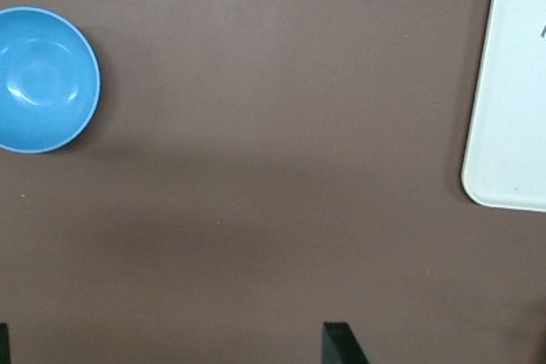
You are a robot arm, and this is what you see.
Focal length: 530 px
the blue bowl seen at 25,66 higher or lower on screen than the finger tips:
higher
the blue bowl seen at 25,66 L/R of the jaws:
left
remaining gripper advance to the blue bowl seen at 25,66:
0.37 meters
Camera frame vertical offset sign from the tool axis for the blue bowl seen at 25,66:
up
